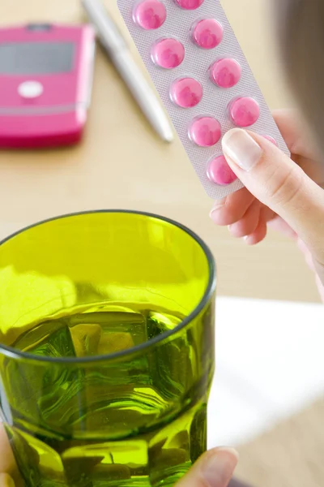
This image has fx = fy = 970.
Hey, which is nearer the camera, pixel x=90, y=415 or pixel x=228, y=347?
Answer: Measured from the camera, the closer of pixel x=90, y=415 and pixel x=228, y=347 is pixel x=90, y=415.
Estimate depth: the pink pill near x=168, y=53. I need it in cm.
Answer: The camera sees the pink pill near x=168, y=53 at a depth of 29.3 cm.
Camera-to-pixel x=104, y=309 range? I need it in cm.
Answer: The image puts pixel x=104, y=309 at a depth of 26.1 cm.
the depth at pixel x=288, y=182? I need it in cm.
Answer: From the viewpoint of this photo, pixel x=288, y=182 is 29.0 cm away.
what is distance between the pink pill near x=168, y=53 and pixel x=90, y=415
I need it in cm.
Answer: The estimated distance from pixel x=90, y=415 to the pink pill near x=168, y=53 is 11.8 cm.
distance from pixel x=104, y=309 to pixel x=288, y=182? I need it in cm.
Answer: Pixel x=104, y=309 and pixel x=288, y=182 are 7.0 cm apart.
